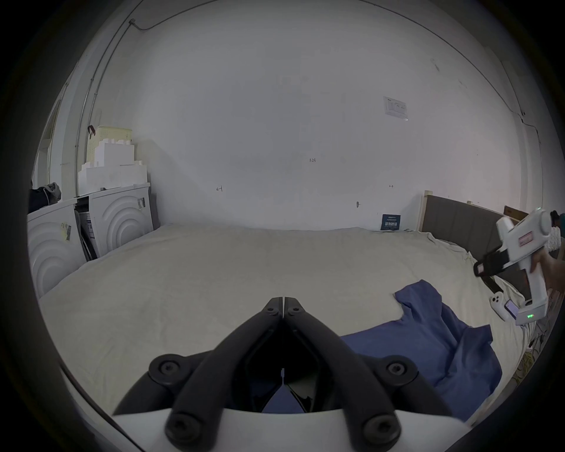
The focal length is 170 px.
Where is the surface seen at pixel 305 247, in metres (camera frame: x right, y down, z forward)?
(0.106, 0.101, 0.787)

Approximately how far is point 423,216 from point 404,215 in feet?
0.559

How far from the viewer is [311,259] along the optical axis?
66.6 centimetres

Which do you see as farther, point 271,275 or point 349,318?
point 271,275

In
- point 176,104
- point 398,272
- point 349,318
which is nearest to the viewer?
point 349,318

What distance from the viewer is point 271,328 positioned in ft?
0.253

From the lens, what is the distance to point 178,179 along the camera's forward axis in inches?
43.27

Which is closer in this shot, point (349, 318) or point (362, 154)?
point (349, 318)

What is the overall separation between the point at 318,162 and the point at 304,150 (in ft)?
0.408

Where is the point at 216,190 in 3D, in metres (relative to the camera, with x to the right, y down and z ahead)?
(-0.478, -0.257, 1.114)

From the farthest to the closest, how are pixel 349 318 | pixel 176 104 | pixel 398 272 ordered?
pixel 176 104 > pixel 398 272 > pixel 349 318

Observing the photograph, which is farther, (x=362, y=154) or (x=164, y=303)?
(x=362, y=154)

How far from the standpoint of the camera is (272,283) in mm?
505

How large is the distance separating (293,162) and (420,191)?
1.056 metres

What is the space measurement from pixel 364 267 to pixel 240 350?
2.113 feet

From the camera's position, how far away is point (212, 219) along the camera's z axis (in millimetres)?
1172

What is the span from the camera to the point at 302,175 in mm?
1066

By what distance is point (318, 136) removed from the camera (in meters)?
0.989

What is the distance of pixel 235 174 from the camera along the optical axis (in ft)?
3.541

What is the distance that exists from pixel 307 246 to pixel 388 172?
0.843 m

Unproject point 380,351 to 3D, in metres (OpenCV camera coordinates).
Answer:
(0.206, 0.264, 0.248)

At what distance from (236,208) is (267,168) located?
1.154ft

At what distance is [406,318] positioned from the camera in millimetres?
315
